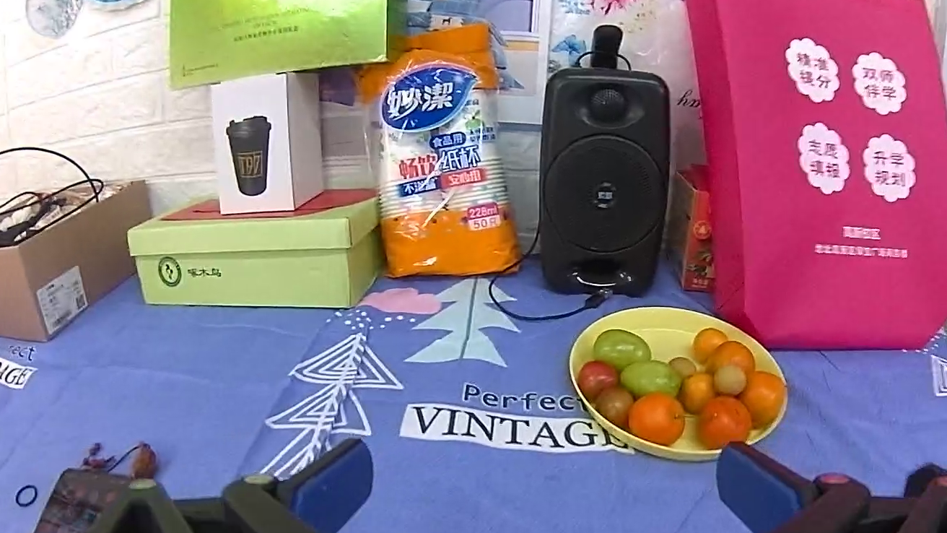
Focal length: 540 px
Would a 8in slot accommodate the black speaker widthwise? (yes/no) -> Yes
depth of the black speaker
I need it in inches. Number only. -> 20.0
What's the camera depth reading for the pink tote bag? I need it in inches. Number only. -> 18.7
